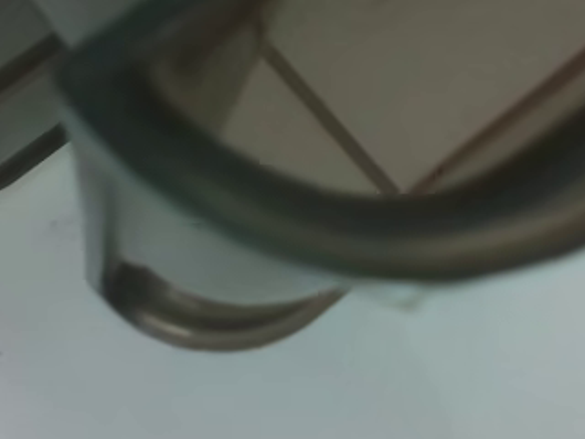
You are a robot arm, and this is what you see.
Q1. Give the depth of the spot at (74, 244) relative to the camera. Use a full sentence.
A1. The distance between the camera and the spot at (74, 244) comes out to 0.295 metres.

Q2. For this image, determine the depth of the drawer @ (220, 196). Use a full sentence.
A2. The distance from the camera to the drawer @ (220, 196) is 0.049 metres.

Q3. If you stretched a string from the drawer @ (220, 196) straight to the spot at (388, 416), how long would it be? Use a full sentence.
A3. The straight-line distance between the drawer @ (220, 196) and the spot at (388, 416) is 0.262 metres.

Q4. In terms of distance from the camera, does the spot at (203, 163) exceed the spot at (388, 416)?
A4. nope

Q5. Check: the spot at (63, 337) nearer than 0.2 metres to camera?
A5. nope

